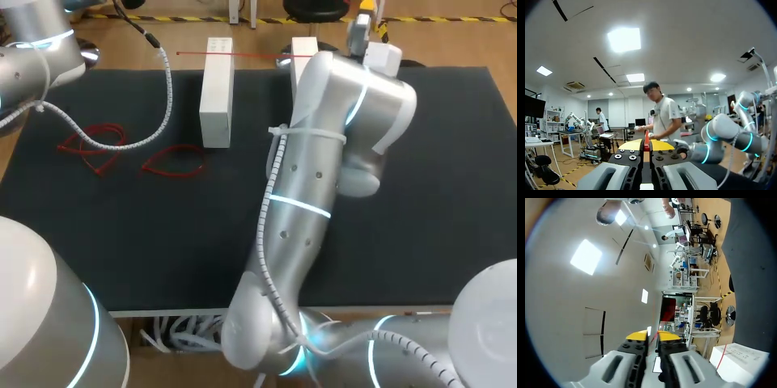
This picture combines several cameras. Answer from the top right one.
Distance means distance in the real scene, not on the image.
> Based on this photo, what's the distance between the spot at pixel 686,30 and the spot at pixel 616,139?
roughly 5.43 metres
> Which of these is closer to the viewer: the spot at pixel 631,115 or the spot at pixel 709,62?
the spot at pixel 709,62
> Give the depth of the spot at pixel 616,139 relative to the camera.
roughly 4.51 metres
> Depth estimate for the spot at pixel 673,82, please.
roughly 4.06 metres
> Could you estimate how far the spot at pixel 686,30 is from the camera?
roughly 1.43 metres
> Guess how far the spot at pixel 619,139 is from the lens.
roughly 4.52 metres
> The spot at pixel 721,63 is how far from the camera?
roughly 2.52 metres
